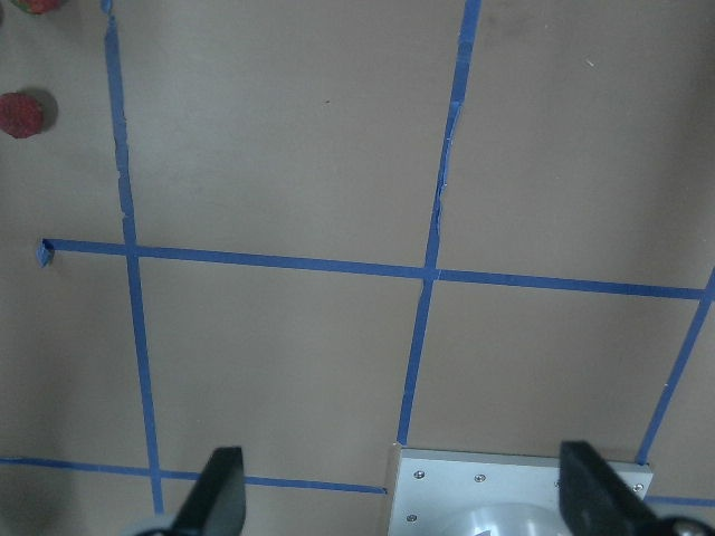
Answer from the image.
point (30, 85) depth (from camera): 14.4 inches.
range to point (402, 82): 14.3 inches.
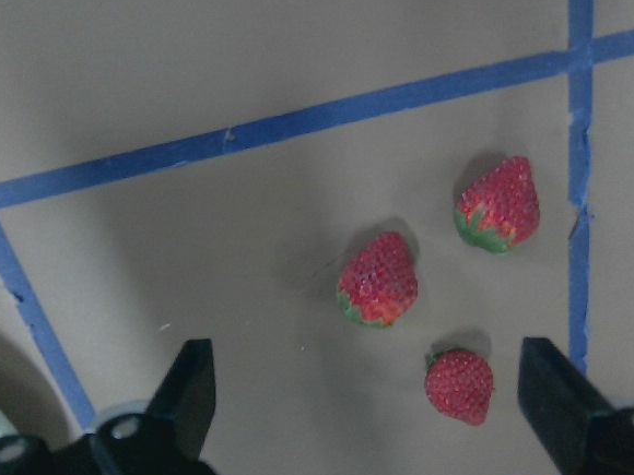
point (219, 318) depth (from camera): 8.9 inches.
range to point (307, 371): 9.5 inches.
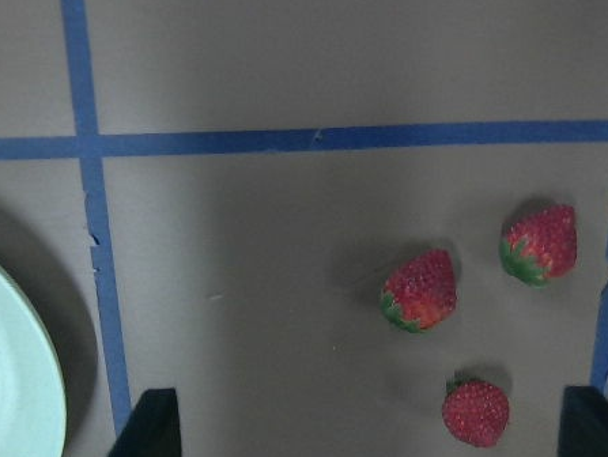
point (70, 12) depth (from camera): 10.5 inches.
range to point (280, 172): 11.1 inches.
